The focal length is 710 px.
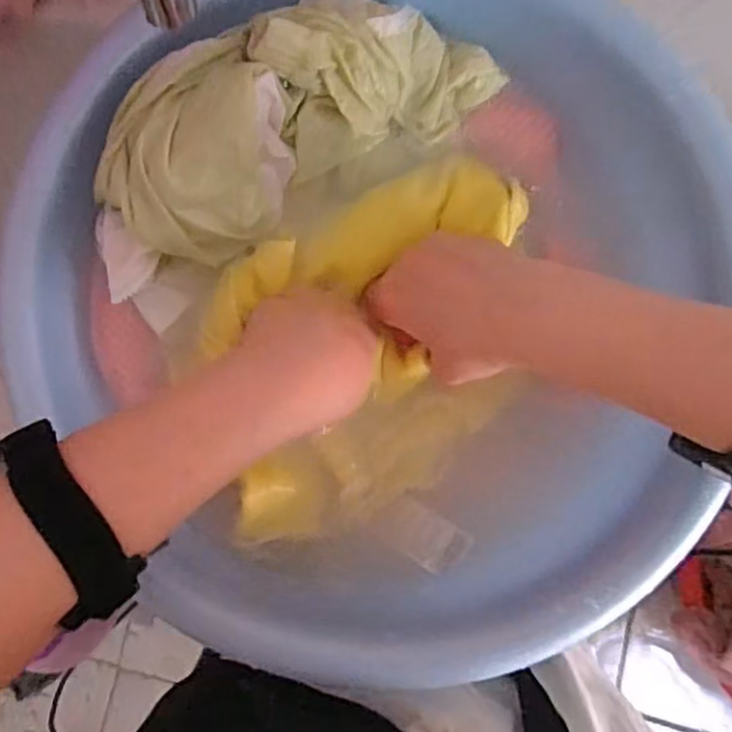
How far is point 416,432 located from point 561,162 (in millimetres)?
175

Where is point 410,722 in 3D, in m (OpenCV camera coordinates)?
(0.019, 0.173, 0.370)

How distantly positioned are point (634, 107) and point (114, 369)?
0.32m

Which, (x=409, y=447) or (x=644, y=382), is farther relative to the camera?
(x=409, y=447)

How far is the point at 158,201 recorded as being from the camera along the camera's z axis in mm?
347

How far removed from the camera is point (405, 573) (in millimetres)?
403

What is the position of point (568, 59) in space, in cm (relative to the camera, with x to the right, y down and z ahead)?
(10.8, -16.8, 39.3)

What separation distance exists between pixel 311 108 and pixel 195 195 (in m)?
0.08

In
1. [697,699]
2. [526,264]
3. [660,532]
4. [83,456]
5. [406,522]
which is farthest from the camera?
[697,699]

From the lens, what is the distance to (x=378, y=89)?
373mm

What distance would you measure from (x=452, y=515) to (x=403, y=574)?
4.3 cm

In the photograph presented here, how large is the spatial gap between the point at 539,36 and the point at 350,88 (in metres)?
0.11

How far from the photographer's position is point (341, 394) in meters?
0.32

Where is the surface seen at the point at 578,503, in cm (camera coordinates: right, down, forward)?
(11.2, 7.3, 41.4)

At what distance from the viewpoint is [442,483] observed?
1.367 feet

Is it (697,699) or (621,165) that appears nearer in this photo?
(621,165)

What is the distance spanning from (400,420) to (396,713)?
0.484 ft

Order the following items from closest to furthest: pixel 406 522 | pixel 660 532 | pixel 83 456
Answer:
pixel 83 456, pixel 660 532, pixel 406 522

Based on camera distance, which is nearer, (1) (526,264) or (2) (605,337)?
(2) (605,337)

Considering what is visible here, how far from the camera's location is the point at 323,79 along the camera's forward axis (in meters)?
0.35

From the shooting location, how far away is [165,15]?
0.933 ft

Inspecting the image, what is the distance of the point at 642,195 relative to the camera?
394mm

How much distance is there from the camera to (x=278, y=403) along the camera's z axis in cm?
29.4
